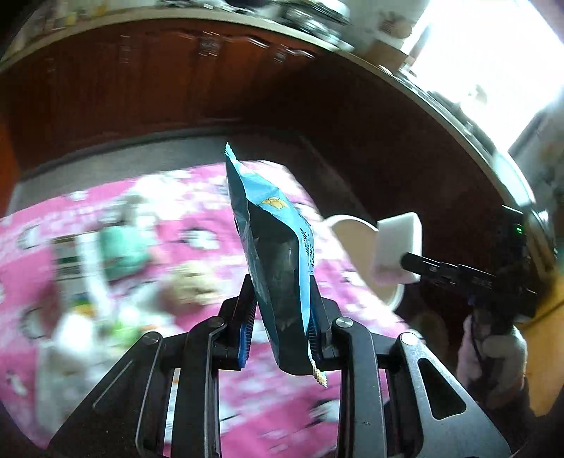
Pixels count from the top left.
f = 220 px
The distance between the lens and the blue snack bag at (273, 247) is 81 mm.
From the viewpoint of this photo, pixel (170, 154) is 1058 mm away.
From pixel (411, 302) to the blue snack bag at (273, 247) it is 1272 mm.
A straight line from pixel (145, 144) to pixel (170, 154) would be 188 mm long.
The distance from the camera to pixel (145, 144) comes out to 1026 mm.
Between pixel (319, 154) and pixel (411, 302), the nearer to the camera turns out to be pixel (411, 302).
Pixel (312, 381) lies at a distance from pixel (319, 154) of about 1460 mm.
